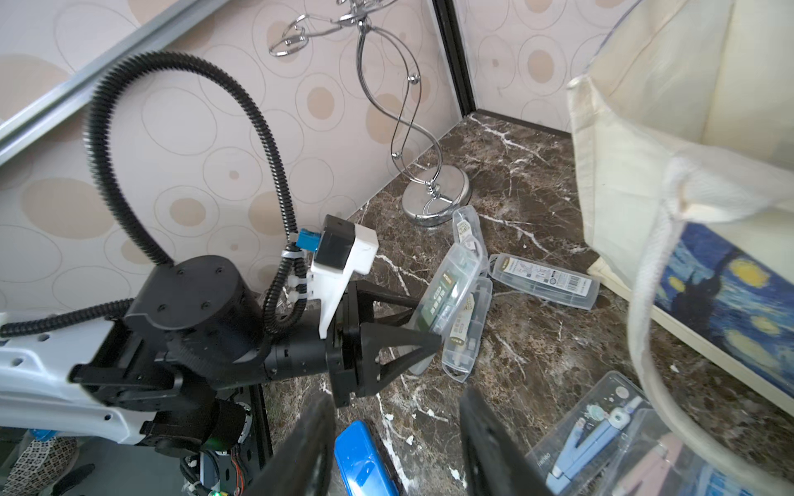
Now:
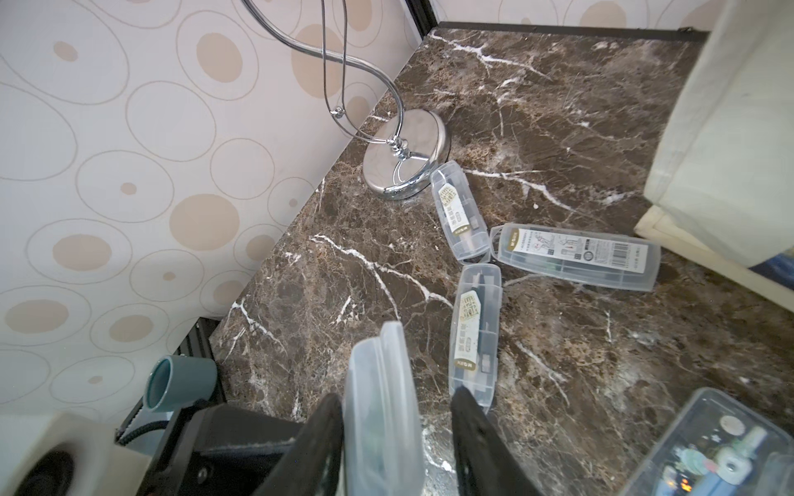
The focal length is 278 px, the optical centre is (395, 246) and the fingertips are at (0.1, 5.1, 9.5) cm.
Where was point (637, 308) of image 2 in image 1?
[581, 321]
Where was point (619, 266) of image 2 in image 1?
[571, 290]
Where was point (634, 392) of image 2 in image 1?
[570, 374]
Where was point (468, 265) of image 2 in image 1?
[470, 277]
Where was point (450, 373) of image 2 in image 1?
[445, 347]
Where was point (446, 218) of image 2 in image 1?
[460, 243]
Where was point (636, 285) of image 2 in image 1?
[581, 304]
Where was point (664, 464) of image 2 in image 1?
[578, 415]
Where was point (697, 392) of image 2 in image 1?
[606, 373]
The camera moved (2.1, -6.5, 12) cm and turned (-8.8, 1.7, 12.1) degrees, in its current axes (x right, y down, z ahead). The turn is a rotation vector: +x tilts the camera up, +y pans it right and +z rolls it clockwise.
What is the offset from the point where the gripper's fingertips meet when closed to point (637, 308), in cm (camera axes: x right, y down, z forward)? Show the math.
In image 1: (581, 321)
Lens distortion: small
Corrected for the turn = (581, 321) rotated by (8.8, -1.7, -12.1) degrees = (573, 238)
Parallax in y = 238 - 308 = -70 px
Pixels from centre = 238 - 246 = -8 px
Depth = (focal length * move down - pixels from centre * move ahead) / parallax = (278 * (-6.5) - (-8) * 12) / (-70) = (-1807 - (-96)) / (-70) = -1711 / (-70) = 24.4 cm
Right of the camera ~ 21.4 cm
Down from the camera ~ 5.1 cm
From the fingertips = (right, down, depth) - fingertips = (21.4, 5.1, 24.4) - (0.1, 5.1, 9.5) = (21.3, 0.0, 14.9) cm
Between the fingers? no
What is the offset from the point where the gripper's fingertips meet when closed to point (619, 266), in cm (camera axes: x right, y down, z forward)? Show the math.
In image 1: (571, 290)
Lens distortion: small
Corrected for the turn = (571, 290) rotated by (8.8, -1.7, -12.1) degrees = (560, 211)
Parallax in x = 560 - 619 = -59 px
Pixels from centre = 560 - 395 = 165 px
Depth = (focal length * move right - pixels from centre * move ahead) / parallax = (278 * 2.1 - 165 * 12) / (-59) = (583.8 - 1980) / (-59) = -1396.2 / (-59) = 23.7 cm
Right of the camera = (x - centre x) * depth / focal length = (619 - 395) * 23.7 / 278 = 19.1 cm
Down from the camera = (y - centre y) * depth / focal length = (266 - 246) * 23.7 / 278 = 1.7 cm
From the fingertips = (right, down, depth) - fingertips = (19.1, 1.7, 23.7) - (0.1, 5.1, 9.5) = (19.0, -3.4, 14.2) cm
Between the fingers? no
